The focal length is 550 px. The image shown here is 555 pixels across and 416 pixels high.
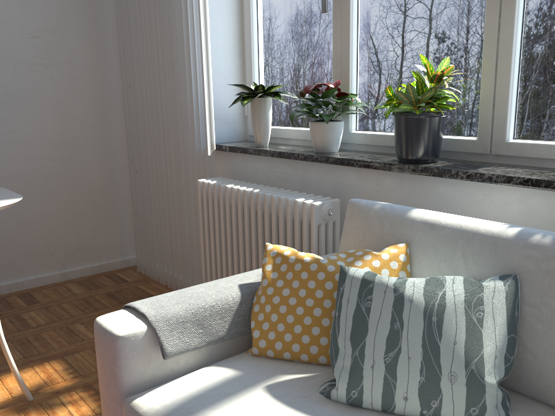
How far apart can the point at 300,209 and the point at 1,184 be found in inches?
84.1

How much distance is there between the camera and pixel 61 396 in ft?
7.44

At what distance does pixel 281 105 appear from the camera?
2.92 m

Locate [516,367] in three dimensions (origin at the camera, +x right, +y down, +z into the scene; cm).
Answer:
(58, 39, 133)

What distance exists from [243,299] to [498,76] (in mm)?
1175

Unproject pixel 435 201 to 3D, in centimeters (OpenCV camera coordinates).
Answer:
(56, -2, 195)

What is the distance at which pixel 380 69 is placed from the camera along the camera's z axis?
2.38 meters

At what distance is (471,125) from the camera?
208cm

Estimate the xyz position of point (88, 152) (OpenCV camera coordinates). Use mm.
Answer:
(-1248, -367, 3715)

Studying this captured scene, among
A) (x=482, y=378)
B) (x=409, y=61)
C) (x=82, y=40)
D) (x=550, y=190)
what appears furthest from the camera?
(x=82, y=40)

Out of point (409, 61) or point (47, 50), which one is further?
point (47, 50)

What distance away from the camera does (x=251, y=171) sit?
2.78m

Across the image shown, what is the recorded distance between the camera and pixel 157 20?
10.3ft

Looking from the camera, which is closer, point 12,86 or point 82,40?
point 12,86

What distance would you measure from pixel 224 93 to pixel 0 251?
1.73 meters

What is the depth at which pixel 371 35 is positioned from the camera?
2394mm

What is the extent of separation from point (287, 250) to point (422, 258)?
40cm

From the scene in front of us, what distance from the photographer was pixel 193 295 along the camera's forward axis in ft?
5.33

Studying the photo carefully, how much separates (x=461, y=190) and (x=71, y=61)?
8.89 feet

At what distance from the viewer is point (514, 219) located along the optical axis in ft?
5.66

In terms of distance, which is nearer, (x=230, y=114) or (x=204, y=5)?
(x=204, y=5)

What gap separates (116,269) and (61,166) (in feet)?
2.66

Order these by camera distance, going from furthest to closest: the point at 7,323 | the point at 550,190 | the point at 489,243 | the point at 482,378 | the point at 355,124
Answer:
the point at 7,323 → the point at 355,124 → the point at 550,190 → the point at 489,243 → the point at 482,378
